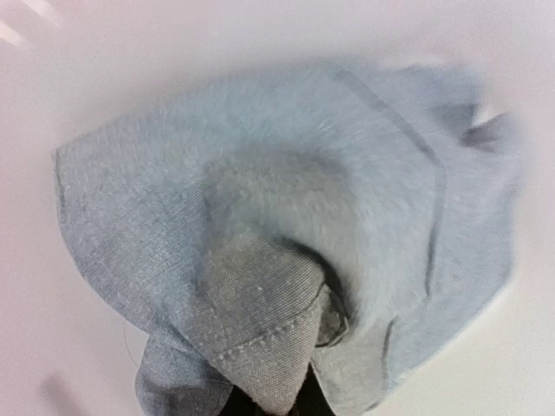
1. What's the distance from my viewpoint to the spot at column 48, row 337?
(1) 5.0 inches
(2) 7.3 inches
(2)
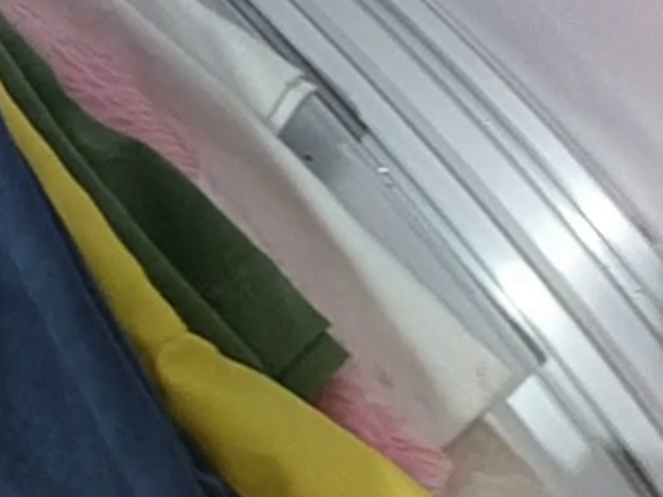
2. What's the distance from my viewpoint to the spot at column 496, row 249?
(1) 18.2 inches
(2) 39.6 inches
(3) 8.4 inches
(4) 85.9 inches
(3)
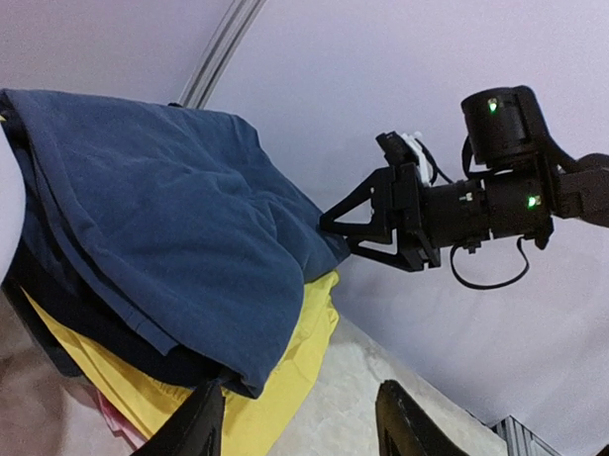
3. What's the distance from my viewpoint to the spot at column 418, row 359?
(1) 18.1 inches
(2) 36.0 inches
(1)
